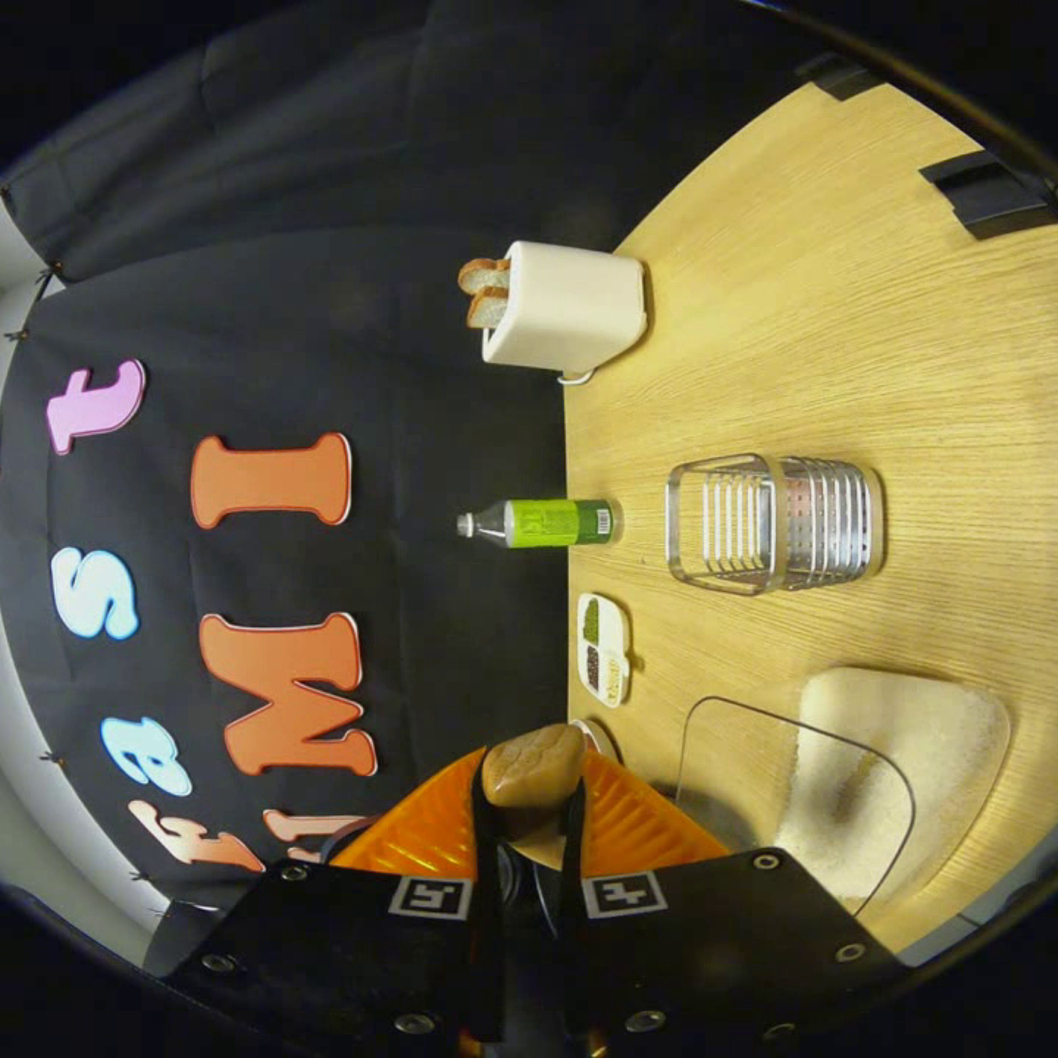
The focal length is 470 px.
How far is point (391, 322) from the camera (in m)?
0.735
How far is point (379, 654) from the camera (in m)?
0.775
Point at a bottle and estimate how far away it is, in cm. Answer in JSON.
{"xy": [520, 523], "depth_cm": 55.2}
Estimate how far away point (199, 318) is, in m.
0.641
